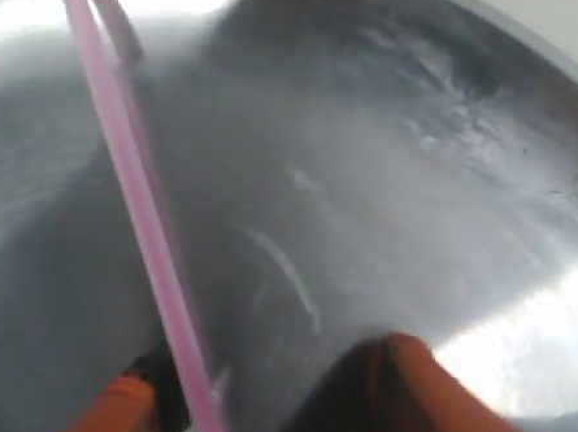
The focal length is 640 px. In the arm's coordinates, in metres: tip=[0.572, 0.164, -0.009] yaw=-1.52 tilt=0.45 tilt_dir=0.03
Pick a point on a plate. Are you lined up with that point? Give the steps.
Plate: pixel (442, 135)
Going straight down, the gripper lands at: (268, 393)
Gap right in the image ≈ 0.034 m
Gap up in the image ≈ 0.051 m
Image right, in the arm's axes = (cos(yaw), sin(yaw)) = (cos(-1.52), sin(-1.52)) = (0.051, -0.999)
Image up, in the arm's axes = (-sin(yaw), cos(yaw)) = (0.999, 0.051)
Move = gap right × image right + gap up × image up = 0.034 × (0.051, -0.999) + 0.051 × (0.999, 0.051) = (0.053, -0.031) m
Target = tip + move = (0.572, 0.164) + (0.053, -0.031) = (0.625, 0.133) m
Length of the move = √(0.053² + (-0.031)²) = 0.061 m
Lined up (within 0.02 m)? 0.061 ≥ 0.02, so no
